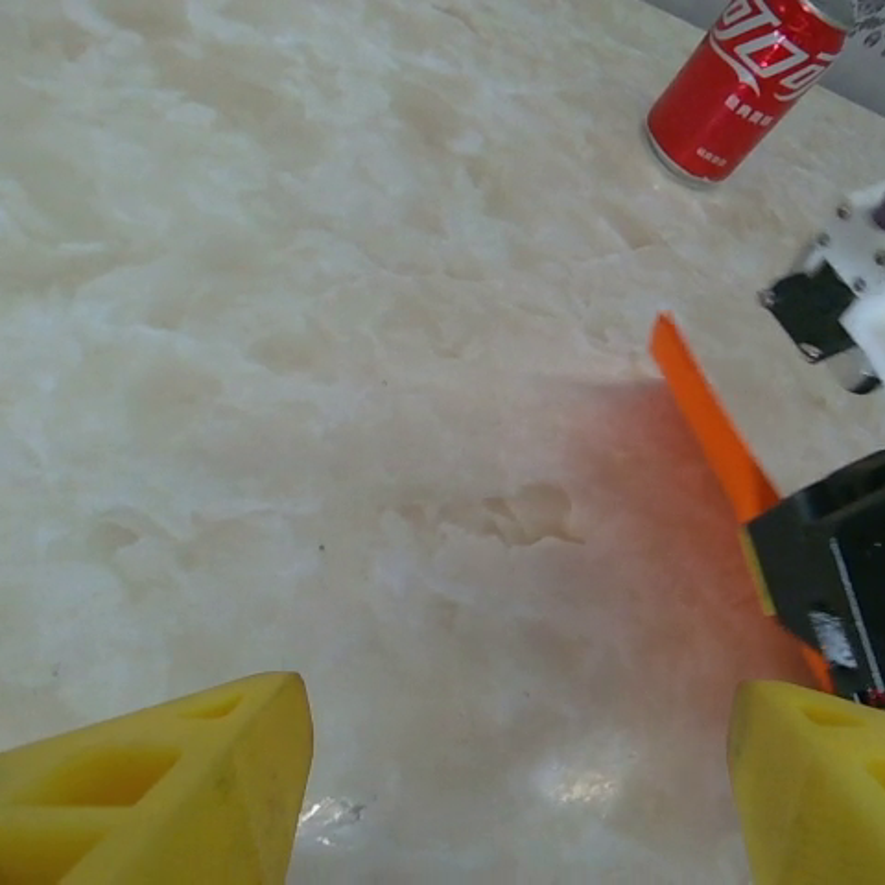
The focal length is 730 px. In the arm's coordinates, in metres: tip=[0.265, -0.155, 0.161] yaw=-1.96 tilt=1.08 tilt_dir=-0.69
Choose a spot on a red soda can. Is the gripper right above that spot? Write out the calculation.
Red soda can: at (743, 83)
Where the gripper would land: (267, 803)
Offset right in the image: about 0.172 m
Offset up in the image: about 0.360 m
Image right, in the arm's axes = (cos(yaw), sin(yaw)) = (cos(-1.96), sin(-1.96)) = (-0.379, -0.925)
Image up, in the arm's axes = (-sin(yaw), cos(yaw)) = (0.925, -0.379)
Move = offset right * image right + offset up * image up = 0.172 * (-0.379, -0.925) + 0.360 * (0.925, -0.379) = (0.268, -0.296) m
New position = tip + move = (0.265, -0.155) + (0.268, -0.296) = (0.533, -0.451) m
Length of the move = sqrt(0.268^2 + (-0.296)^2) = 0.399 m
Lined up (within 0.02 m)? 0.399 >= 0.02, so no
